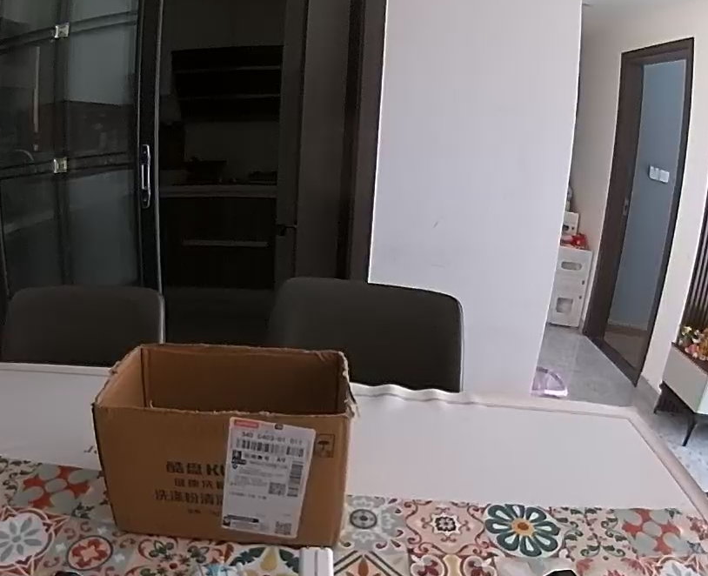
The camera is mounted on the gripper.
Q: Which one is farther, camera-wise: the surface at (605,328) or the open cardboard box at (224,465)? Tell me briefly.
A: The surface at (605,328).
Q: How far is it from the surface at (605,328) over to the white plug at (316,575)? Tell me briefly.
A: Just about 3.84 m.
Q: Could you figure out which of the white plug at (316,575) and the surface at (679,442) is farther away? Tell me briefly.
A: The farther one is the surface at (679,442).
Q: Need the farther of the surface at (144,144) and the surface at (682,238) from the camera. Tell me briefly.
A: The surface at (682,238) is the farther one.
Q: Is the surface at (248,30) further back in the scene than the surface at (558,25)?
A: yep
